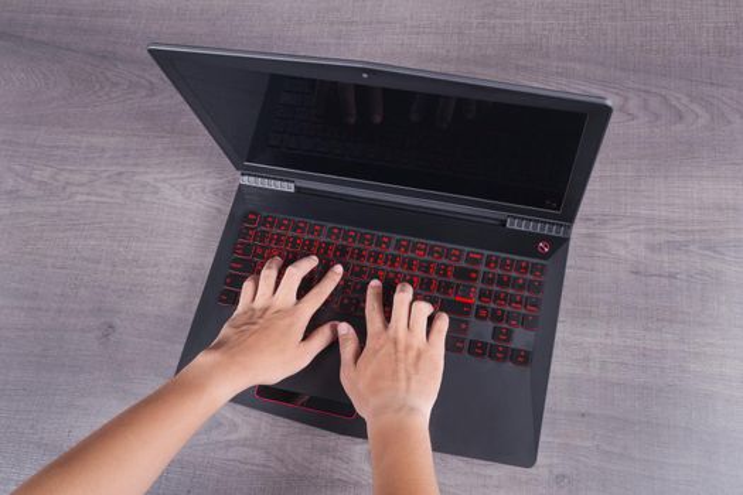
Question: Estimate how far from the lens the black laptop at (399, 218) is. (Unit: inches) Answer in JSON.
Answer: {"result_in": 30.8}

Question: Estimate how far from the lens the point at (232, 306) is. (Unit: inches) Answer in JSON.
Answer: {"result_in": 31.0}

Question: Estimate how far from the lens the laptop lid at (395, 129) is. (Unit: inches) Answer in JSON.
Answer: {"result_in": 27.3}

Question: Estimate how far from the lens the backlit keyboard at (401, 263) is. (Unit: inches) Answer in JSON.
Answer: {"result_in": 30.3}

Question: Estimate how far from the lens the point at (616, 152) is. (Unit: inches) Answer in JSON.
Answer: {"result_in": 31.1}

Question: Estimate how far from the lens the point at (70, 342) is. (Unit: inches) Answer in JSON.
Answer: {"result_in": 31.4}

